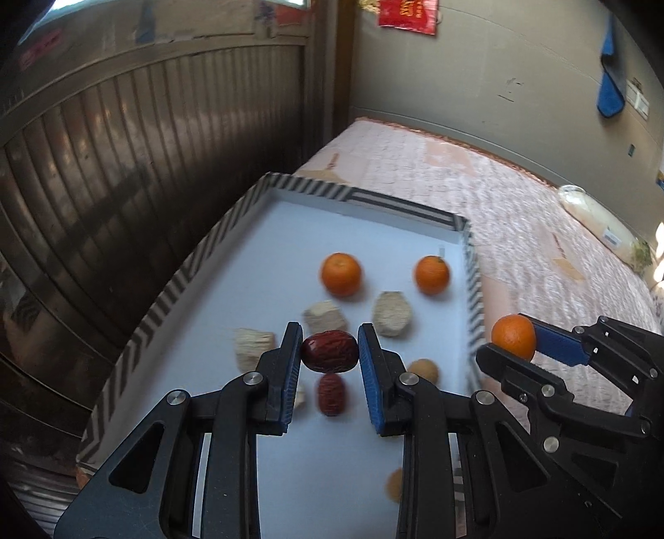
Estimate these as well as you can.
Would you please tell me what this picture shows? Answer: A black gripper holds a dark red, wrinkled date over a white-bottomed tray with striped edges containing small orange fruits and other pieces, while a second gripper at the right holds another orange fruit and a pale quilted cover lies behind.
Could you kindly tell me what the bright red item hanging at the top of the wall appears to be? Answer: A red packet or bag
Check whether the distance from the camera to the point at (163, 194) is below 20 cm. Answer: no
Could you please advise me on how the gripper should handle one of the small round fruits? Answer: Hold it gently around its middle with light, even pressure so that the skin isn't bruised or split.
How much more depth does the point at (431, 167) have than the point at (422, 290)? Answer in centimetres. Round it. Number only. Answer: 18
The point at (239, 358) and the point at (140, 283): how much farther off is the second one? Answer in centimetres. Round it. Number only. Answer: 12
How far is the red date at (329, 350) from where the picture was taken? Answer in centimetres. Round it. Number only. Answer: 11
